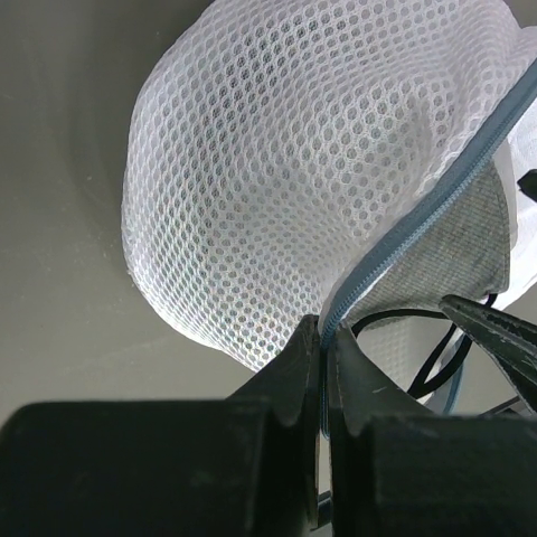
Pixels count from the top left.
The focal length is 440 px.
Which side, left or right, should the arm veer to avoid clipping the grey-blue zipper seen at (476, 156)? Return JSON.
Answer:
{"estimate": "left"}
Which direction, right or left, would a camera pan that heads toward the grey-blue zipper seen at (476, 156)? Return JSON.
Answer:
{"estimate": "right"}
